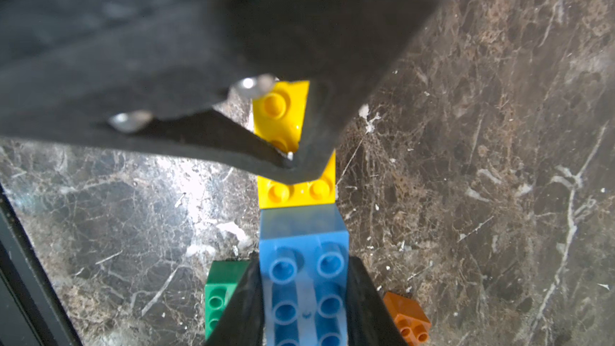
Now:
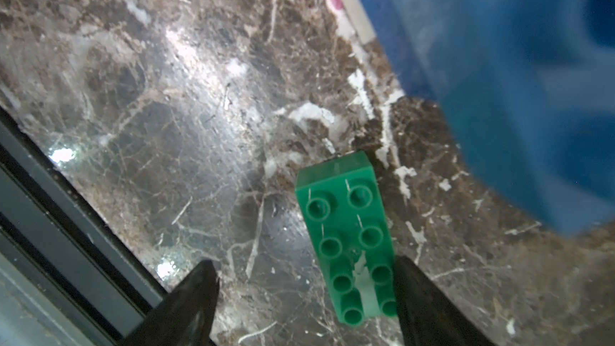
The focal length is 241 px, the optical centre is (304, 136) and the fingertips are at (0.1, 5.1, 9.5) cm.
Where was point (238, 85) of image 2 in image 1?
[191, 196]
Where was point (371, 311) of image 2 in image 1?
out of view
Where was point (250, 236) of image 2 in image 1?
[156, 288]
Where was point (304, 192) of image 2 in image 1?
[211, 287]
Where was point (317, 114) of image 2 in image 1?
[235, 231]
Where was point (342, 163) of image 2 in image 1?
[239, 266]
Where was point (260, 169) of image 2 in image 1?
[183, 249]
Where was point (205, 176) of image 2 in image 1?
[140, 241]
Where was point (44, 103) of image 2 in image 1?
[21, 145]
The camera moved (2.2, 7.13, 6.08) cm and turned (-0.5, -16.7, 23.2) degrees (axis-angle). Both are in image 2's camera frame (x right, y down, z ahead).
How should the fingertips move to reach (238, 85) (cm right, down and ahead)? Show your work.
Same point in image 1: (191, 196)
Lens distortion: small
Without the rotation = (191, 196) rotated by (0.5, 16.7, -23.2) degrees = (296, 213)
Disparity in y = 213 − 85 = 128 px
Pixels from centre = 213 − 136 = 77 px
Depth = (focal length × move down − pixels from centre × move ahead) ÷ disparity = (241 × 7.13 − 77 × 6.08) ÷ 128 = (1718.33 − 468.16) ÷ 128 = 1250.17 ÷ 128 = 9.8 cm
Right of the camera ≈ -2.6 cm
Down from the camera ≈ -1.9 cm
Offset = (right, down, depth) − fingertips = (-2.6, -1.9, 9.8) − (0.1, 5.1, 9.5) = (-2.7, -7.0, 0.3) cm
Would the fingertips close on that exact spot? no
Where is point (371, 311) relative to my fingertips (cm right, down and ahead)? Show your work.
Same point in image 1: out of view, so can't triangulate
Estimated depth ≈ 10.3 cm
Right of the camera ≈ 2.9 cm
Down from the camera ≈ 7.0 cm
Offset = (right, down, depth) − fingertips = (2.9, 7.0, 10.3) − (0.1, 5.1, 9.5) = (2.8, 1.9, 0.8) cm
Would the fingertips close on that exact spot? no
